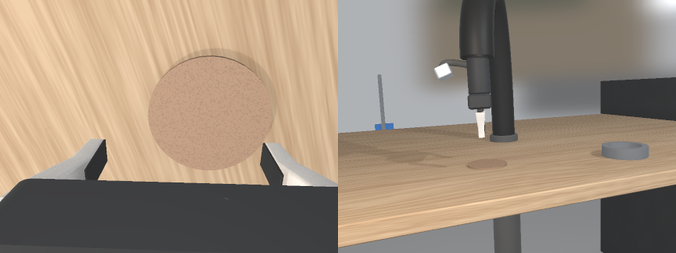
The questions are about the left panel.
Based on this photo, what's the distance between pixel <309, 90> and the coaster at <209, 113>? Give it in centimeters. roughly 6.7 centimeters
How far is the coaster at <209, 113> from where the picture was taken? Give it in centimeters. roughly 19.5 centimeters
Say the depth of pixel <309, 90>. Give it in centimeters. roughly 18.6 centimeters
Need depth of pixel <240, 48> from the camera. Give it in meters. roughly 0.179 meters
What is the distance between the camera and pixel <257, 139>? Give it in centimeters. roughly 20.0 centimeters
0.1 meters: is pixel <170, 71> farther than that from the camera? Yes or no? yes
